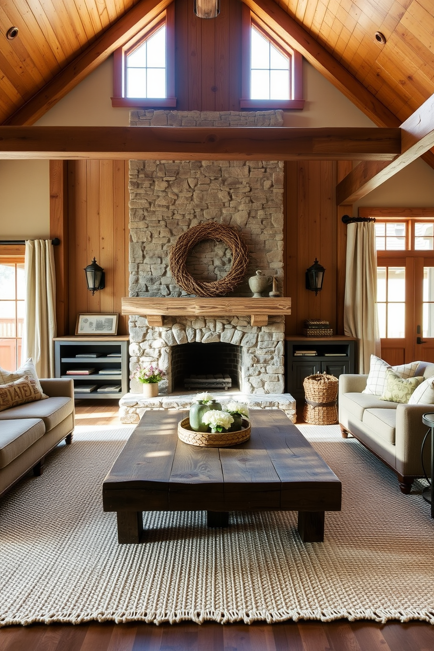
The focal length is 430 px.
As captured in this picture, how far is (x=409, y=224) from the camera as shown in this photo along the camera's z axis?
227 inches

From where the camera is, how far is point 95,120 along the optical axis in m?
5.48

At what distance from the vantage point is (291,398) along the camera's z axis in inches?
189

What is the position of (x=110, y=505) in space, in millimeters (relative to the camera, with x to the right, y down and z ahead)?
(-522, 879, 2094)

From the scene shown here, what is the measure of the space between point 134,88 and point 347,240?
3.38 meters

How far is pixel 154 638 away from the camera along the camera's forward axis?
1.63 meters

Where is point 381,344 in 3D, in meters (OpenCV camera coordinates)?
(2.21, 0.26, 5.73)

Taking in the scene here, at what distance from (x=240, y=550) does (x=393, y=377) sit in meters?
2.11

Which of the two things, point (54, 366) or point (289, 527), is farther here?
point (54, 366)

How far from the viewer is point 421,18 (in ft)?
11.9

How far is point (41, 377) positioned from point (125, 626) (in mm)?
4256

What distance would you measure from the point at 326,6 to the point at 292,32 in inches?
28.9

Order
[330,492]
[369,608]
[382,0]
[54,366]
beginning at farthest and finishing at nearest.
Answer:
[54,366]
[382,0]
[330,492]
[369,608]

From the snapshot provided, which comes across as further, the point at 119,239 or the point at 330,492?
the point at 119,239

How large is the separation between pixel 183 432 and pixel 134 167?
3.53 metres

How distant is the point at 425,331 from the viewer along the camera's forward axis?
5.79 metres

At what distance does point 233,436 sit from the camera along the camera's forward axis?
2600 millimetres

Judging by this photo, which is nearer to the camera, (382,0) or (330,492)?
(330,492)

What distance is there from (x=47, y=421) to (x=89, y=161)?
3767 millimetres

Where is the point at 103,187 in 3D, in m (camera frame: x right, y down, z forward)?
(-1.50, -1.83, 5.66)

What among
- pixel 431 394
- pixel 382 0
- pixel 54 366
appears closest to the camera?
pixel 431 394

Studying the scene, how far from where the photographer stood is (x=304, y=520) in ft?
7.47

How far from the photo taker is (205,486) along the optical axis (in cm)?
207
